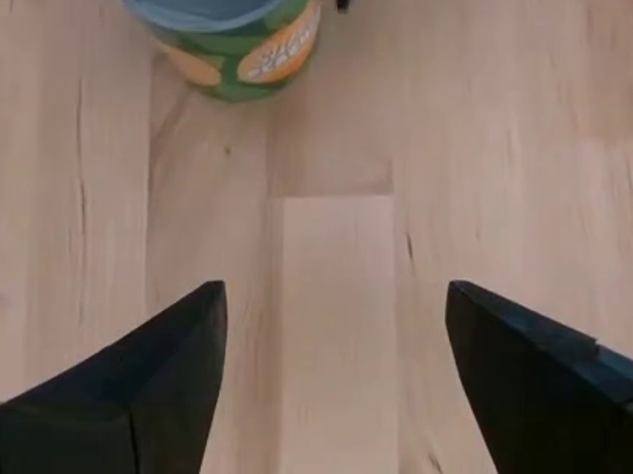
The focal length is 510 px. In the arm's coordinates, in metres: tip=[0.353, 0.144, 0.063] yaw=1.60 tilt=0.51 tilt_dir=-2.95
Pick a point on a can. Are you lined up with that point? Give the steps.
Can: pixel (216, 8)
Going straight down, the gripper lands at: (344, 295)
Offset right in the image: about -0.035 m
Offset up in the image: about 0.079 m
Image right, in the arm's axes = (cos(yaw), sin(yaw)) = (cos(1.60), sin(1.60)) = (-0.029, 1.000)
Image up, in the arm's axes = (-sin(yaw), cos(yaw)) = (-1.000, -0.029)
Move = offset right * image right + offset up * image up = -0.035 * (-0.029, 1.000) + 0.079 * (-1.000, -0.029) = (-0.078, -0.037) m
New position = tip + move = (0.353, 0.144) + (-0.078, -0.037) = (0.275, 0.107) m
Length of the move = sqrt((-0.078)^2 + (-0.037)^2) = 0.086 m
Lined up (within 0.02 m)? 0.086 >= 0.02, so no
